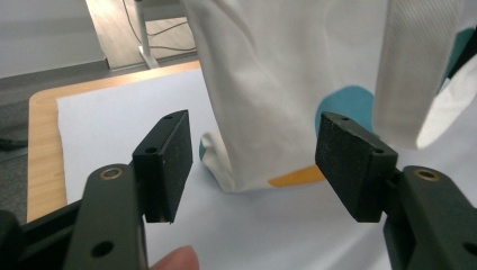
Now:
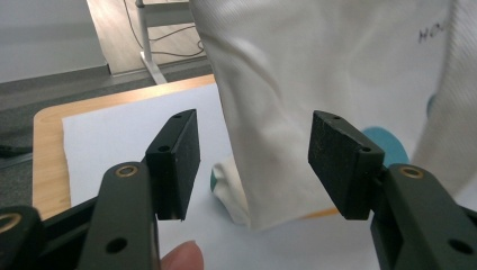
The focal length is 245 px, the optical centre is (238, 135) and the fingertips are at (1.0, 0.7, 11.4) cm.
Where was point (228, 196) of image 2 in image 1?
[217, 164]
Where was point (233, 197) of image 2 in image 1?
[221, 165]
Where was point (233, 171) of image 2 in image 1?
[220, 138]
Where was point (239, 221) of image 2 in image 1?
[227, 189]
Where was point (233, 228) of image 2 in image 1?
[222, 198]
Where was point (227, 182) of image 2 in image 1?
[215, 151]
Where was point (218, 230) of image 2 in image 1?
[208, 200]
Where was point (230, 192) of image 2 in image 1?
[217, 161]
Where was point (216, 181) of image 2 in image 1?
[205, 150]
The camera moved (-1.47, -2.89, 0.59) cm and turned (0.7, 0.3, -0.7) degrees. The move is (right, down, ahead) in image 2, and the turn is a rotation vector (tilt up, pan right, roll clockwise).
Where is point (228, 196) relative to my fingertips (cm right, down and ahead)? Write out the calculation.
Same point in image 1: (217, 164)
Lens distortion: small
Corrected for the turn = (217, 164) rotated by (-0.7, -0.3, 0.7) degrees = (215, 167)
Shift in y = 167 - 196 = -29 px
Pixels from centre = 167 - 135 = 32 px
Depth = (focal length * move down - pixels from centre * move ahead) / shift = (245 * (-2.89) - 32 * 0.59) / (-29) = (-708.05 - 18.88) / (-29) = -726.93 / (-29) = 25.1 cm
Right of the camera = (x - centre x) * depth / focal length = (228 - 238) * 25.1 / 245 = -1.0 cm
Down from the camera = (y - centre y) * depth / focal length = (196 - 135) * 25.1 / 245 = 6.2 cm
Offset = (right, down, depth) - fingertips = (-1.0, 6.2, 25.1) - (1.0, 0.7, 11.4) = (-2.0, 5.5, 13.7) cm
Is that point where the fingertips would close? no
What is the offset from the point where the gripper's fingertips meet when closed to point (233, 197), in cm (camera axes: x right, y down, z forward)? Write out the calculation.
Same point in image 1: (221, 165)
Lens distortion: small
Corrected for the turn = (221, 165) rotated by (-0.7, -0.3, 0.7) degrees = (219, 168)
Shift in y = 168 - 197 = -29 px
Pixels from centre = 168 - 135 = 33 px
Depth = (focal length * move down - pixels from centre * move ahead) / shift = (245 * (-2.89) - 33 * 0.59) / (-29) = (-708.05 - 19.47) / (-29) = -727.52 / (-29) = 25.1 cm
Right of the camera = (x - centre x) * depth / focal length = (233 - 238) * 25.1 / 245 = -0.5 cm
Down from the camera = (y - centre y) * depth / focal length = (197 - 135) * 25.1 / 245 = 6.4 cm
Offset = (right, down, depth) - fingertips = (-0.5, 6.4, 25.1) - (1.0, 0.7, 11.4) = (-1.5, 5.7, 13.7) cm
Is that point where the fingertips would close? no
